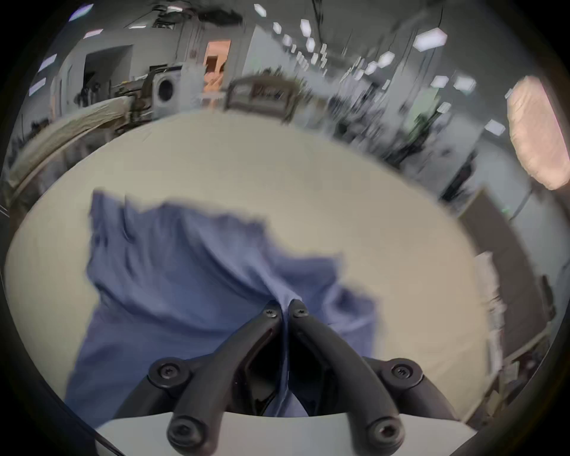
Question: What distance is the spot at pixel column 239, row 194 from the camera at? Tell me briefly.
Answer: About 32.3 centimetres.

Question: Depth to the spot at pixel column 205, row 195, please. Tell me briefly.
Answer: Depth: 28.9 centimetres.

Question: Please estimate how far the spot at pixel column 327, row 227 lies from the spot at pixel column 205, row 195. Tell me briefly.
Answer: 24.8 centimetres or so.

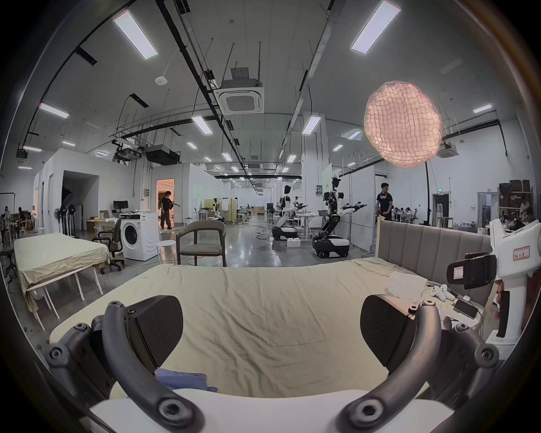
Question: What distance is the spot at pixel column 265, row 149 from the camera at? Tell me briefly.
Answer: About 851.1 centimetres.

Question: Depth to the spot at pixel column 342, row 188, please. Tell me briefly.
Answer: Depth: 404.8 centimetres.

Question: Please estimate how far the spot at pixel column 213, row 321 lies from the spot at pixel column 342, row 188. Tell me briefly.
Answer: 429.5 centimetres or so.

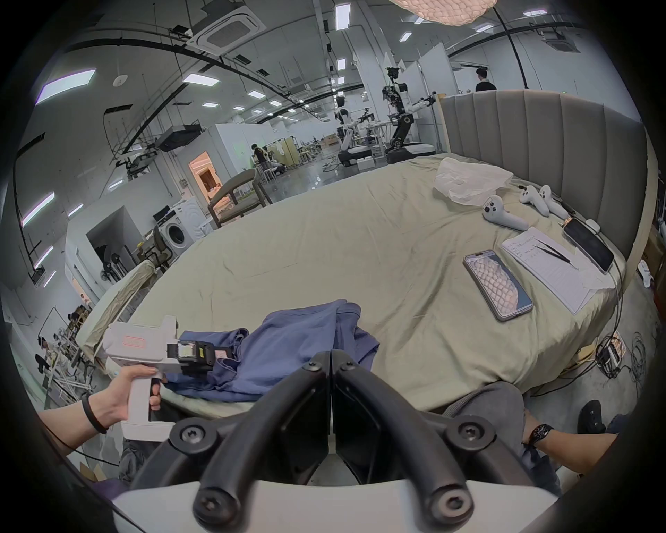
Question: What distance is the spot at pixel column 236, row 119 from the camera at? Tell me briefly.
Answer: About 588.2 centimetres.

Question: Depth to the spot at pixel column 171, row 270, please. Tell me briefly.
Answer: Depth: 99.3 centimetres.

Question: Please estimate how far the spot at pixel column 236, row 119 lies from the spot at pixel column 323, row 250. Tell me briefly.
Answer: 890.0 centimetres or so.

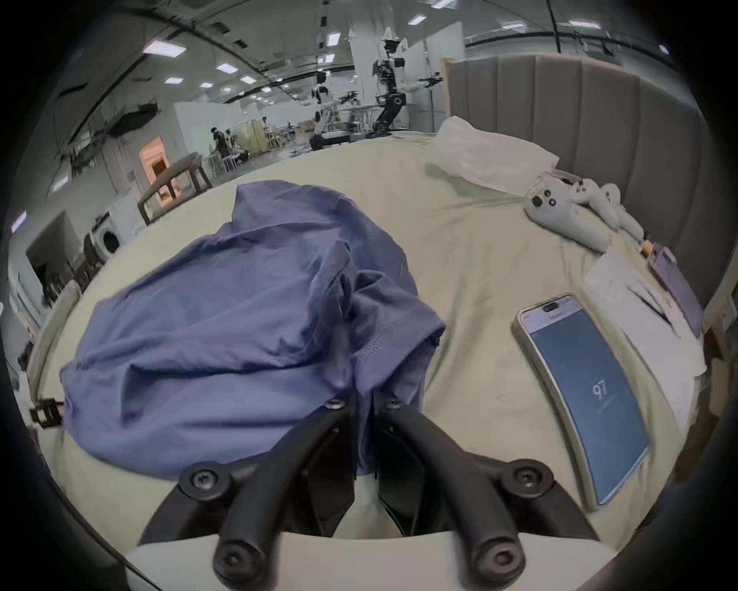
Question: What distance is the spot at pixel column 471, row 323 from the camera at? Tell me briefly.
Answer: About 13.6 centimetres.

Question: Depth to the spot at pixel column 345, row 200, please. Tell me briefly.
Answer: Depth: 21.1 centimetres.

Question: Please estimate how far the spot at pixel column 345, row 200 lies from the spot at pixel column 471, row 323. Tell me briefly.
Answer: 16.8 centimetres or so.

